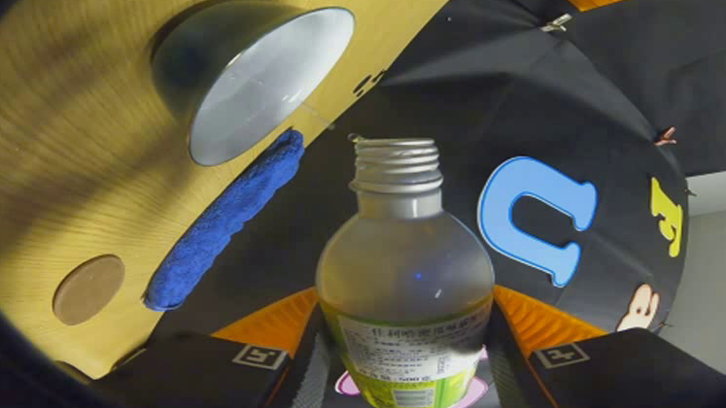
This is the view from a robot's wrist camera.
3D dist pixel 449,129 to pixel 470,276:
473 mm
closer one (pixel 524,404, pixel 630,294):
pixel 524,404
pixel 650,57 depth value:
501 mm
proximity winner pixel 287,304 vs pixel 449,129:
pixel 287,304
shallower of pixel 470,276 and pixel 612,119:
pixel 470,276
